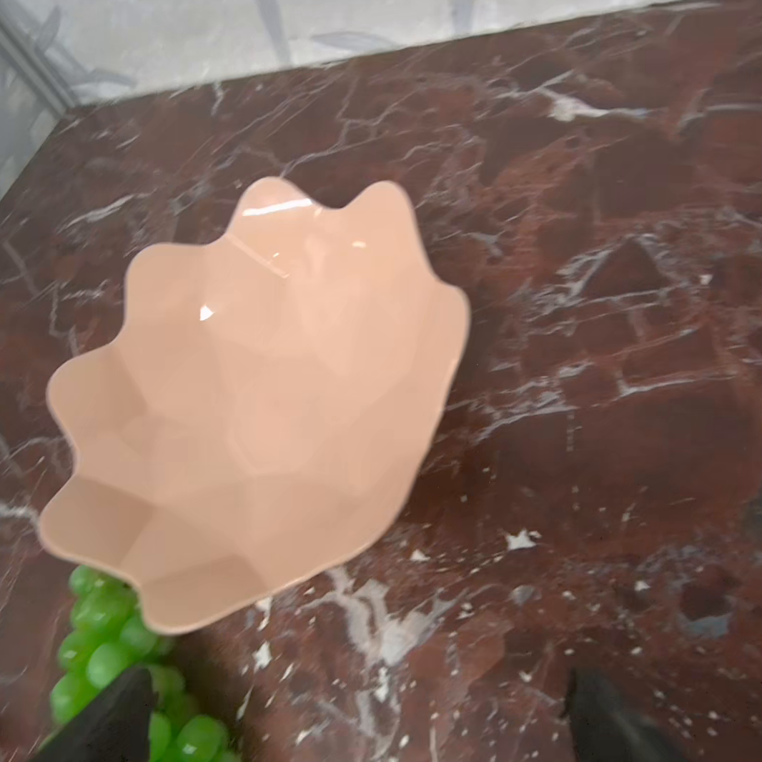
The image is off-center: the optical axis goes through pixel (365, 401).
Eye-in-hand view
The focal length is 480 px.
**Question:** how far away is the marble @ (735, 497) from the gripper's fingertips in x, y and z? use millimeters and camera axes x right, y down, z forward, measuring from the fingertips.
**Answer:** [168, -16, 117]

